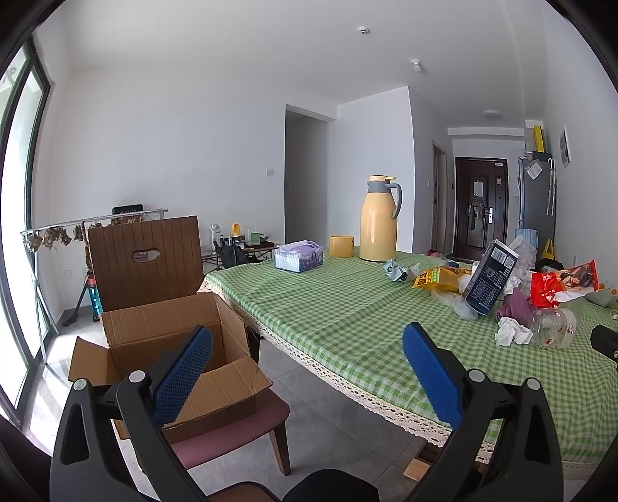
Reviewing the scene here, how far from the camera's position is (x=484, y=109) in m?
2.407

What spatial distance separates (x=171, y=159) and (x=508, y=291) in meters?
2.742

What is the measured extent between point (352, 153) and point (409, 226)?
1.453 meters

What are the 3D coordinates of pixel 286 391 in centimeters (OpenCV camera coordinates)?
(-10.3, 69.7, 111.0)

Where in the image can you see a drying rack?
[94,221]

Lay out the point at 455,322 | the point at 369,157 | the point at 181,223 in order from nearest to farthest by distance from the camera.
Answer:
1. the point at 455,322
2. the point at 181,223
3. the point at 369,157

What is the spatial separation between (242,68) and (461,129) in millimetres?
4107

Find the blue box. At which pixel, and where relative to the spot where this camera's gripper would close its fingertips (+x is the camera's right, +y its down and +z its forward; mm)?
(489, 276), offset (338, -2, 212)

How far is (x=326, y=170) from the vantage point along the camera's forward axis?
12.743 ft

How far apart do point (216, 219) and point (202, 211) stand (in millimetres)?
203

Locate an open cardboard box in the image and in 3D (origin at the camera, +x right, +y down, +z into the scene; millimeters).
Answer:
[145,349], at (-365, 205, 421)

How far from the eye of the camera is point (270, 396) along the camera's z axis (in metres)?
0.540

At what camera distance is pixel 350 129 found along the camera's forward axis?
10.989 feet

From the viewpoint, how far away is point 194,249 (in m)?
0.732

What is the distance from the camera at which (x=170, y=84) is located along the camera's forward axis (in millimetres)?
1778

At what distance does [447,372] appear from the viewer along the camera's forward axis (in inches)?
2.69

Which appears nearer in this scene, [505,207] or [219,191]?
[219,191]

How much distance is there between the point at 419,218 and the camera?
9.810 feet

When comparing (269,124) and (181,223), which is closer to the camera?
(181,223)

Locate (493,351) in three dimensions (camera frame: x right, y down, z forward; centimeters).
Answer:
(28.2, 13.9, 25.3)
